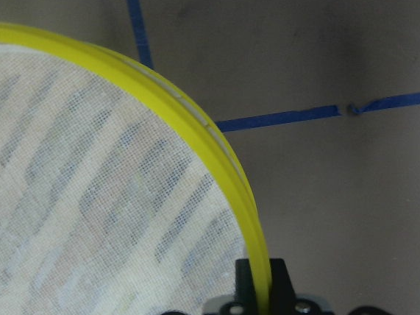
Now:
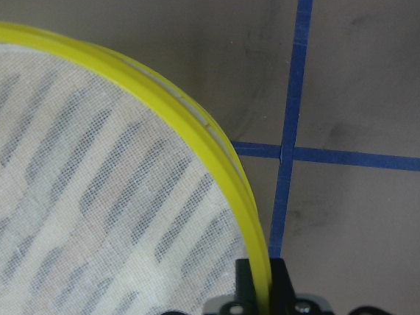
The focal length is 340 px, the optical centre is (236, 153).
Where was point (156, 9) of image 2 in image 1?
hidden
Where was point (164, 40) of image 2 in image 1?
hidden
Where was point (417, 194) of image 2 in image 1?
[281, 144]
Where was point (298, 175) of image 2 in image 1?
hidden
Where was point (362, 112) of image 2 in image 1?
[213, 88]
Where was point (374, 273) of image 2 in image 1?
[266, 216]
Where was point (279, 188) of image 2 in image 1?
hidden
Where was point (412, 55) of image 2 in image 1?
[238, 29]
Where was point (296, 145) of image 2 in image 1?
hidden
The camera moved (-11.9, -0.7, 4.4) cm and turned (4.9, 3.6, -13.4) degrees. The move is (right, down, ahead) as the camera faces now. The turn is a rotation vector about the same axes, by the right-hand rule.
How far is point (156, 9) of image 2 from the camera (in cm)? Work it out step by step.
In image 1: hidden, so can't triangulate
Estimated depth: about 23.1 cm
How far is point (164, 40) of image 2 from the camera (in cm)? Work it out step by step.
In image 1: hidden, so can't triangulate
Estimated depth: about 23.5 cm
